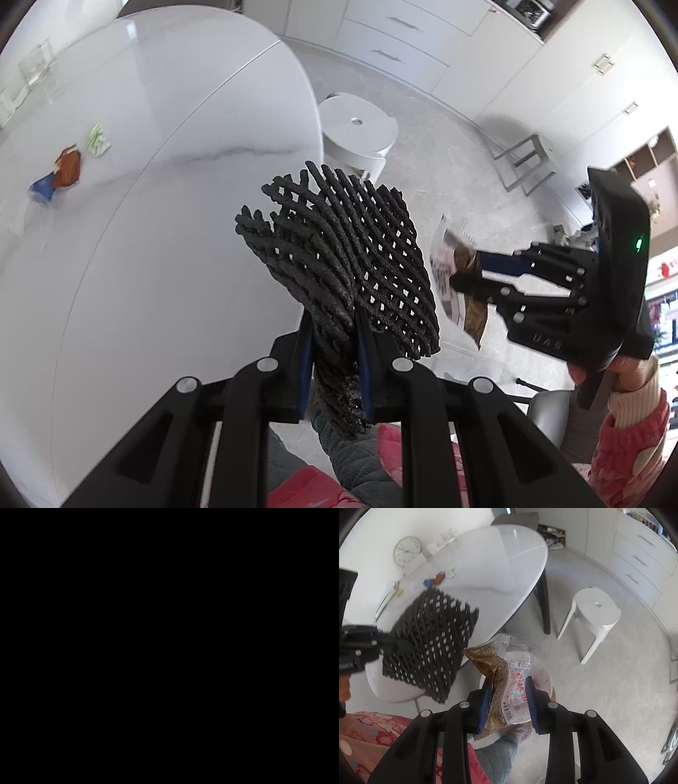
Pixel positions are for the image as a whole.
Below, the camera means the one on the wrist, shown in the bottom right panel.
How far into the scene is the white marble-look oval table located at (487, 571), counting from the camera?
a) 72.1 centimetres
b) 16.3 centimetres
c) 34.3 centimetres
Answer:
c
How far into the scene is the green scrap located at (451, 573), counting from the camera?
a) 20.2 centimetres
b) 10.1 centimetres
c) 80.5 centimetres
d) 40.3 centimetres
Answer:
d
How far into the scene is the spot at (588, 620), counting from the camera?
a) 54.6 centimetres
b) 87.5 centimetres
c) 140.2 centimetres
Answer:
a
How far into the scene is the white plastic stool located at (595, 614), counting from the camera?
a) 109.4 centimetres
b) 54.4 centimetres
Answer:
b
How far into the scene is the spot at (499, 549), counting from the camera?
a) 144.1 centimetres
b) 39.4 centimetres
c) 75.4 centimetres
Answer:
b
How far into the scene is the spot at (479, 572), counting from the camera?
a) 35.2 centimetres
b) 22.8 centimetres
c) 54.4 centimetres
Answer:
a
